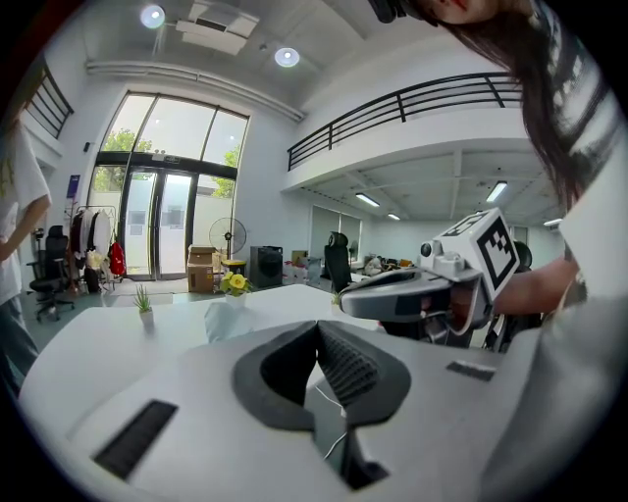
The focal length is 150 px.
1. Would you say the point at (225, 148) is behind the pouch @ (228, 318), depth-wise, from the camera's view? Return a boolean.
True
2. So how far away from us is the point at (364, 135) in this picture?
2.01 meters
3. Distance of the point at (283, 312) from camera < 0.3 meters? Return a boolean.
False
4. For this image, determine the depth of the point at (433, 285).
0.11 meters
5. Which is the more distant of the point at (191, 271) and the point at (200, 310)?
The point at (191, 271)
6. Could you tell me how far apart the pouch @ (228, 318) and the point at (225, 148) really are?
4.08 meters
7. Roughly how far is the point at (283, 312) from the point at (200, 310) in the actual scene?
0.34 meters
